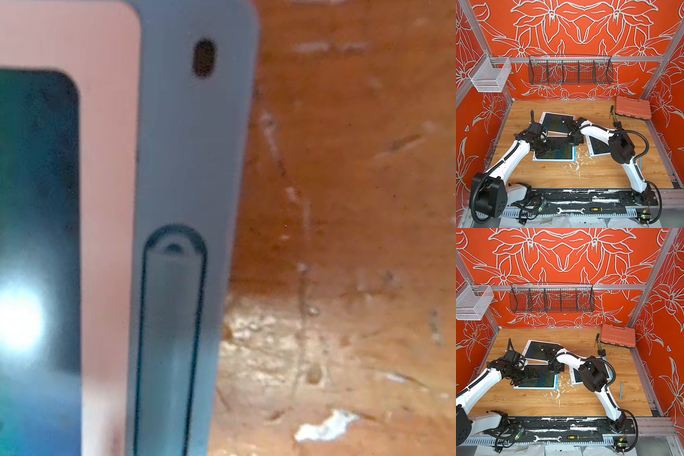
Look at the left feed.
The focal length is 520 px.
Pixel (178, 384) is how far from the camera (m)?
0.093 meters
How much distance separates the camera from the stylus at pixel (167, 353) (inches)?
3.5 inches
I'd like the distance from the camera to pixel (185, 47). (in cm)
7.3 centimeters
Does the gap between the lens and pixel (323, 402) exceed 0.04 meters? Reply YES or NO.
YES
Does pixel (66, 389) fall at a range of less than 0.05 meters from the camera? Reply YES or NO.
NO
